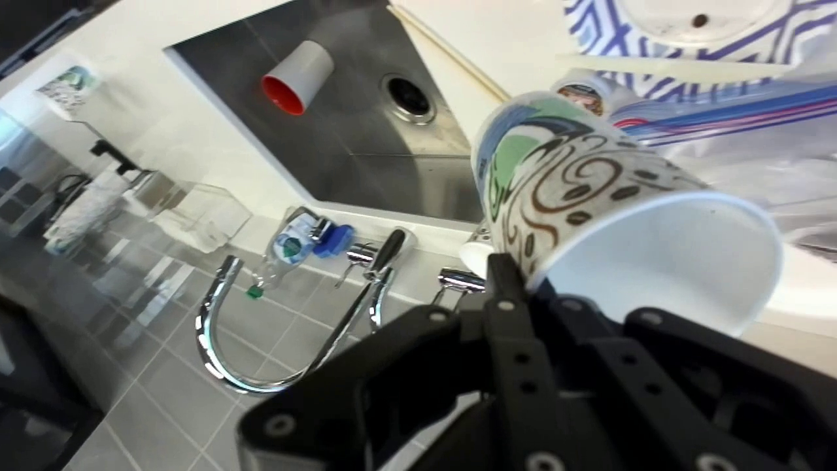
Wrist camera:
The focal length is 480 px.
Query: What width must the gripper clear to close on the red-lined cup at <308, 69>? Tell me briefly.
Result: The breadth of the red-lined cup at <308, 69> is about 3.2 inches.
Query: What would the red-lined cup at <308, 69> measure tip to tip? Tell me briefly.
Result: End to end, the red-lined cup at <308, 69> spans about 5.5 inches.
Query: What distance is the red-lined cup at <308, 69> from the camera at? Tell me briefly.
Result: The z-distance from the camera to the red-lined cup at <308, 69> is 33.9 inches.
